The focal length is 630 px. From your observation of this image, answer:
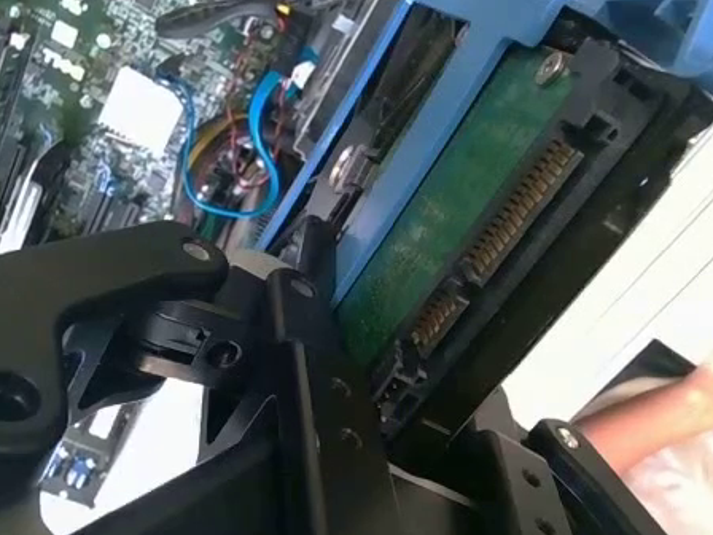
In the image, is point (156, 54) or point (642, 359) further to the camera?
point (642, 359)

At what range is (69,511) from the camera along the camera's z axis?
18.15 inches

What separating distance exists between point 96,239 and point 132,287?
1.1 centimetres

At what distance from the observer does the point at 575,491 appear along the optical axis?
0.109m

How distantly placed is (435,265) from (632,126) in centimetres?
3.5

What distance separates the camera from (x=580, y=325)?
0.530 metres

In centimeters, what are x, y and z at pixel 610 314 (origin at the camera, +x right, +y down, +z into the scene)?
(21.1, 3.9, 52.6)

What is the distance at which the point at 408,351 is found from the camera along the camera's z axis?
0.105 m

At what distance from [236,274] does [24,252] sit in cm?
3.7

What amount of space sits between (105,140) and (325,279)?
1.149 ft

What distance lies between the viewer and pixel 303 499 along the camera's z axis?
0.071 m

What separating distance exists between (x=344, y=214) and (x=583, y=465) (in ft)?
0.248

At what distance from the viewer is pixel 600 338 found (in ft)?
1.766

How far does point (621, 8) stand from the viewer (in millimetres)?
91

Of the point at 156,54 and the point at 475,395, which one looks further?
the point at 156,54

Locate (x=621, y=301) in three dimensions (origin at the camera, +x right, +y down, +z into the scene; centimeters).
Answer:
(21.7, 2.8, 52.0)

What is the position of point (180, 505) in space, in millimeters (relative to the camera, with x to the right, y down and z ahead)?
(-20, 27, 69)

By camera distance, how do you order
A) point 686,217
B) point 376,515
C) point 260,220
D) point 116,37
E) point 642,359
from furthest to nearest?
point 642,359 → point 686,217 → point 116,37 → point 260,220 → point 376,515

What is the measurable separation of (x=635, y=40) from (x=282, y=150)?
276 millimetres

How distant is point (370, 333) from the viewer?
113 millimetres

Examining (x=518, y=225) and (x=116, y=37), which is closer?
(x=518, y=225)

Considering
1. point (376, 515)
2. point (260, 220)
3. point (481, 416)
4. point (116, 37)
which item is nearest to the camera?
point (376, 515)

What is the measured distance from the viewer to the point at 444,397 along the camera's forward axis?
0.105 metres
